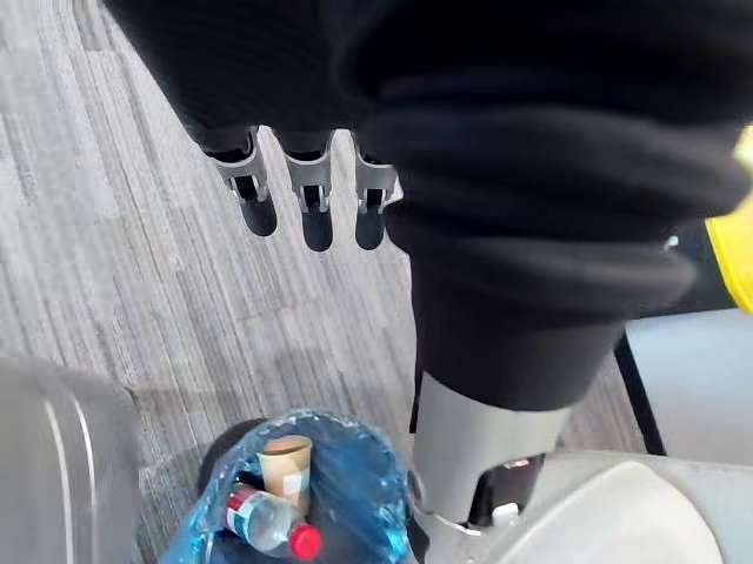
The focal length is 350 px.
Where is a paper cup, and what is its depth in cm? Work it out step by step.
Pixel: (285, 469)
Edges: (262, 475), (308, 475)
Size in the image = 308 − 262 = 46 px
Real size ≈ 6.2 cm
Distance = focal length × real size ÷ size in the image = 350 × 6.2 ÷ 46 = 47.2 cm
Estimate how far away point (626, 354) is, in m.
1.111
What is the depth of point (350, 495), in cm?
44.8
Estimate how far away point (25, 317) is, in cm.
44.0
